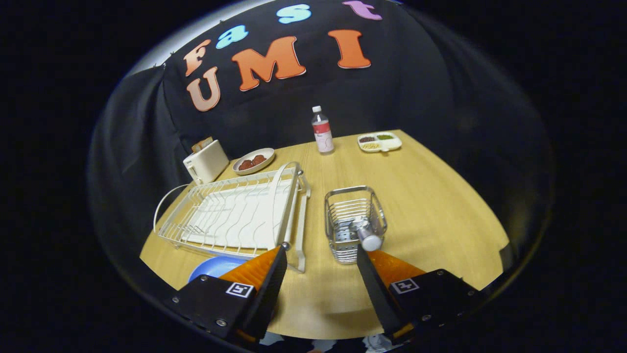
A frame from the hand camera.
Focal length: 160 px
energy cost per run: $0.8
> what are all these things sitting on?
they're on a light wood-look table.
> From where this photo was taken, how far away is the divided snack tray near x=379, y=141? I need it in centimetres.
51.3 cm
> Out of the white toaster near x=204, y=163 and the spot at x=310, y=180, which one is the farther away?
The white toaster near x=204, y=163
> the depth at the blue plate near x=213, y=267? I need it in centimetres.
22.2 cm
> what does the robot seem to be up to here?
tidying or handling kitchen items
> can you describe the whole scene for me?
a two-fingered gripper reaches over a tabletop holding a white dish rack, a wire basket and a bottle with a red label. there's also a toaster, a plate of food and a small divided dish toward the back. colorful letters hang on a dark curtain behind it all.
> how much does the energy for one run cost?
it costs $0.8 per run.
